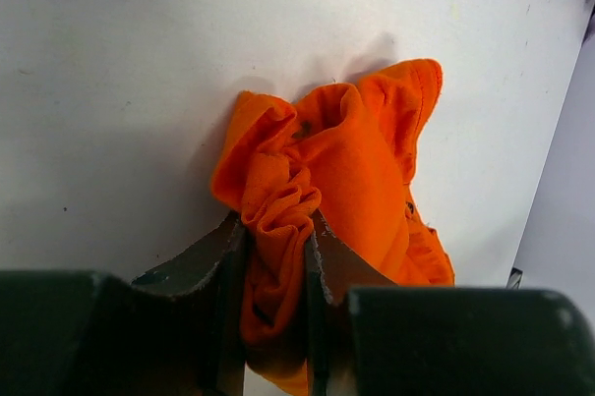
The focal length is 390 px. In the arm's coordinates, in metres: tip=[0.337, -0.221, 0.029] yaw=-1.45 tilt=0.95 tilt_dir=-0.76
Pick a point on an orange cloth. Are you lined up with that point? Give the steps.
Orange cloth: at (333, 153)
Spot straight below the gripper: (250, 196)
Gap right in the picture ≈ 0.017 m
Gap up in the picture ≈ 0.021 m
Picture right, in the arm's axes = (cos(yaw), sin(yaw)) = (cos(-1.45), sin(-1.45)) = (0.121, -0.993)
Picture up, in the arm's axes = (-sin(yaw), cos(yaw)) = (0.993, 0.121)
Move = gap right · picture right + gap up · picture up = 0.017 · (0.121, -0.993) + 0.021 · (0.993, 0.121) = (0.023, -0.014) m
Target = tip + move = (0.337, -0.221) + (0.023, -0.014) = (0.360, -0.235) m
Distance to move = √(0.023² + (-0.014)²) = 0.027 m
Lined up (within 0.02 m)? 0.027 ≥ 0.02, so no
